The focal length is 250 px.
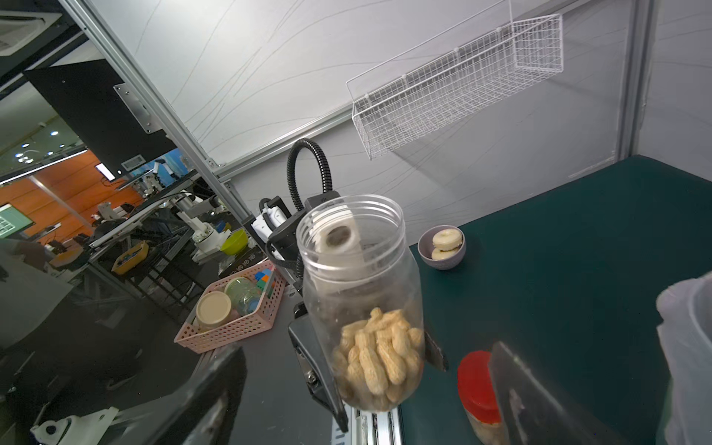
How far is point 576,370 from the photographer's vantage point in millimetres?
387

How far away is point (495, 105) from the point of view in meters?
0.614

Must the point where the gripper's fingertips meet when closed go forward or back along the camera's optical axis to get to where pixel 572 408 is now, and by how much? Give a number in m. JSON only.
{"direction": "back", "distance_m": 0.029}

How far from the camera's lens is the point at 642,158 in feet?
2.122

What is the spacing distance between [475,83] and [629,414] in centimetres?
59.4

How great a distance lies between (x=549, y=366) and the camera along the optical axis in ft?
1.326

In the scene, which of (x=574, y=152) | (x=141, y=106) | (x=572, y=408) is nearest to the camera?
(x=572, y=408)

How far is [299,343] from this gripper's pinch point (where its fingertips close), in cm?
11.3

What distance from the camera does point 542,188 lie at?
72.7 centimetres

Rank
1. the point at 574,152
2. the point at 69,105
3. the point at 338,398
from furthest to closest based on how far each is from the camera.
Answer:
1. the point at 574,152
2. the point at 69,105
3. the point at 338,398

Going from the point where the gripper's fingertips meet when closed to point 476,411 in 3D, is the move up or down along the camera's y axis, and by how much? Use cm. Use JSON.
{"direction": "down", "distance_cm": 16.8}

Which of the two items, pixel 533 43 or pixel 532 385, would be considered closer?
pixel 532 385

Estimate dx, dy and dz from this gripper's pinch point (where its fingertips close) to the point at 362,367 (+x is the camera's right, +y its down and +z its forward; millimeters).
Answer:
(-2, 35, 57)

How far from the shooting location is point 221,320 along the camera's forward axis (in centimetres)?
65.7

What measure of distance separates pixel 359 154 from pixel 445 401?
52.4cm

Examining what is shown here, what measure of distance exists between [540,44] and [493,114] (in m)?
0.163

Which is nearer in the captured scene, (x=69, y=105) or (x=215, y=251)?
(x=69, y=105)

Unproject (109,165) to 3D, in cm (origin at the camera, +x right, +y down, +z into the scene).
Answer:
(-60.0, -11.2, 58.4)

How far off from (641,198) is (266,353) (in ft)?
3.142

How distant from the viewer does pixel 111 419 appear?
63.4cm

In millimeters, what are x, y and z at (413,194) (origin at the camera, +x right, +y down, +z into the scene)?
(140, -60, 720)

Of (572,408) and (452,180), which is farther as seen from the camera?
(452,180)

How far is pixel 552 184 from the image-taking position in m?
0.721

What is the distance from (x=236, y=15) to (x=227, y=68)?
95 mm

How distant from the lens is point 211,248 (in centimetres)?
110.7

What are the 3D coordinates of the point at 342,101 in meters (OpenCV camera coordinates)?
(-0.052, -0.253, 0.585)

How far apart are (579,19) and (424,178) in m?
0.450
